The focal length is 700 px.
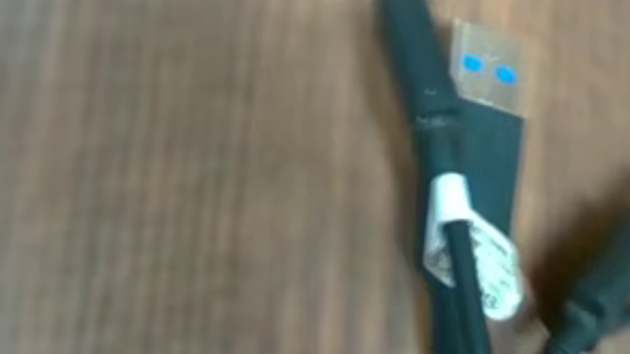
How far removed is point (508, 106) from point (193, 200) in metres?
0.052

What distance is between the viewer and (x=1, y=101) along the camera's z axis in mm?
96

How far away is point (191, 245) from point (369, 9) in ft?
0.152

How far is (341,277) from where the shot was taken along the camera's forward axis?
0.101 metres

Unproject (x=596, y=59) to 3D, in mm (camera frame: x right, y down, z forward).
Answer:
(50, -21, 121)

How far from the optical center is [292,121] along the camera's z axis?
105 millimetres

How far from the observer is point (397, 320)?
10.2 cm

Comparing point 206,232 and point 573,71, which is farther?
point 573,71

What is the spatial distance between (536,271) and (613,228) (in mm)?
16

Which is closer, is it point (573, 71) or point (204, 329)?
point (204, 329)

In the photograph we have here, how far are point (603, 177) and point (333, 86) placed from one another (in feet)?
0.161

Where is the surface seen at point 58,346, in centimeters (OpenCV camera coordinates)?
(-3.3, 2.2, 9.2)

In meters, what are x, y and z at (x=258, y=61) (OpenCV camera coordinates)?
(-0.008, -0.017, 0.107)

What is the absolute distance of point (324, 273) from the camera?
3.96 inches

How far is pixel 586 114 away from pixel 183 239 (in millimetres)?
70

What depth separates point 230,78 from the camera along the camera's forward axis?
0.345 ft

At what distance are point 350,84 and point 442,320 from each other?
39 mm

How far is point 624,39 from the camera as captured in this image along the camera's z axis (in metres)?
0.124

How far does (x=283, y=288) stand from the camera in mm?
98

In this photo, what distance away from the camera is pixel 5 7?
99mm
